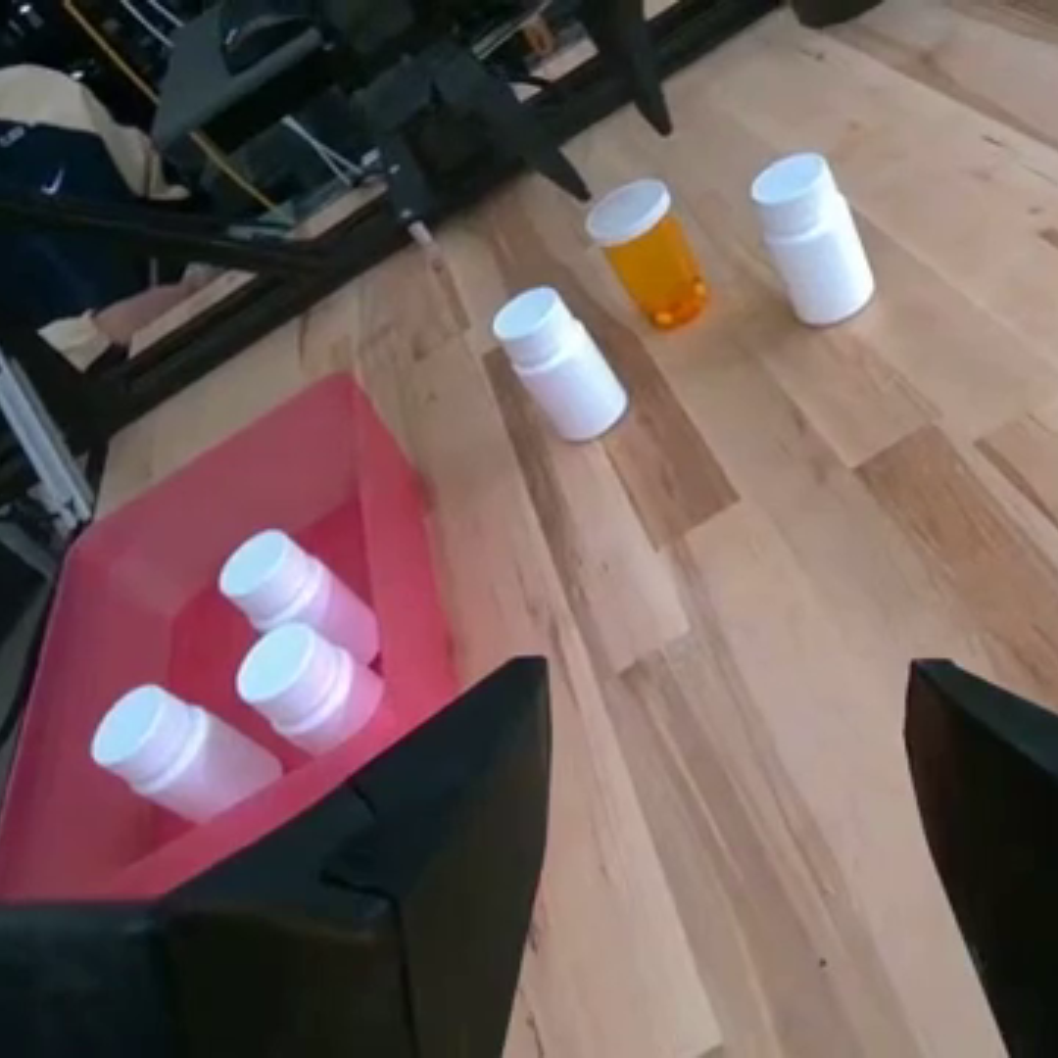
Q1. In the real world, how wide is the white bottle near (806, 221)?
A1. Approximately 3.7 cm.

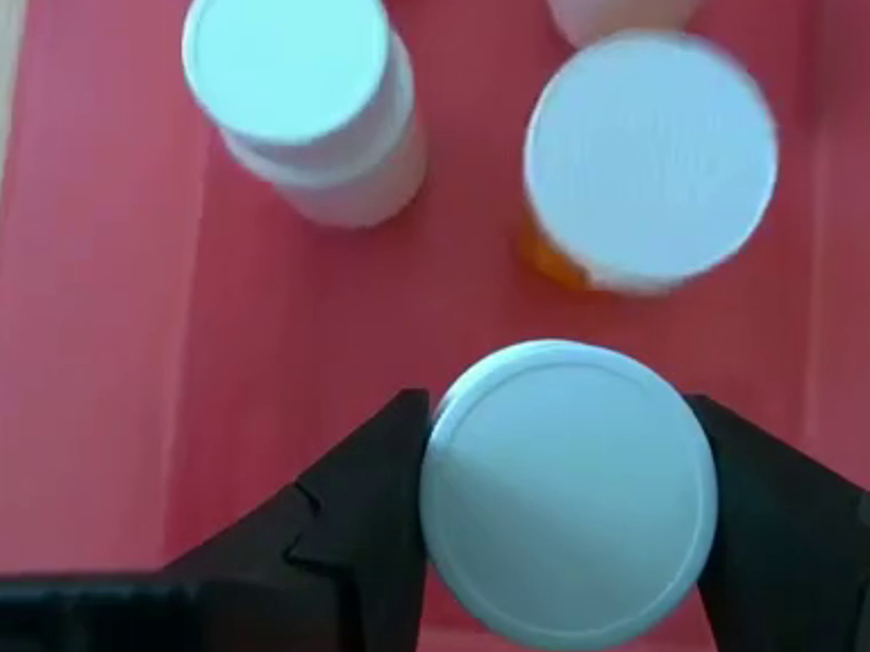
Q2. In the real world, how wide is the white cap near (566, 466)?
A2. Approximately 3.5 cm.

